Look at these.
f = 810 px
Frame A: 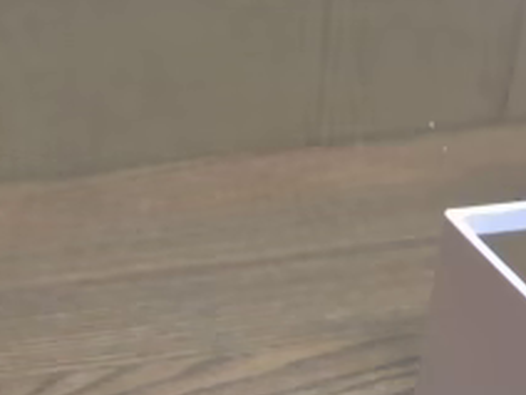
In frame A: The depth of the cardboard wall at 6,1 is 53 cm.
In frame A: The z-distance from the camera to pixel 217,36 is 59 cm.
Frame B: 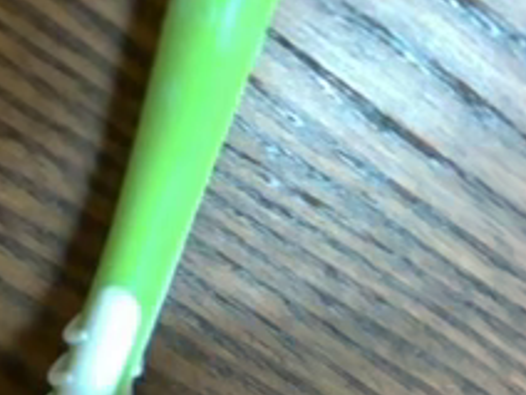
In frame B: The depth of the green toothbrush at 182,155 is 7 cm.
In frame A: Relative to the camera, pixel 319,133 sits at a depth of 65 cm.
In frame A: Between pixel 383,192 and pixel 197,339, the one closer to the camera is pixel 197,339.
